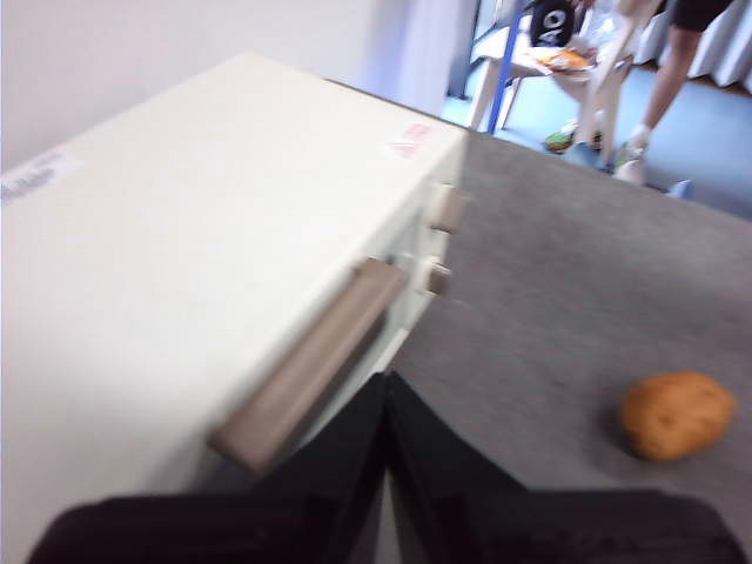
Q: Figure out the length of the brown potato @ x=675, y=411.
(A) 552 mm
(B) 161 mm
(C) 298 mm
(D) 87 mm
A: D
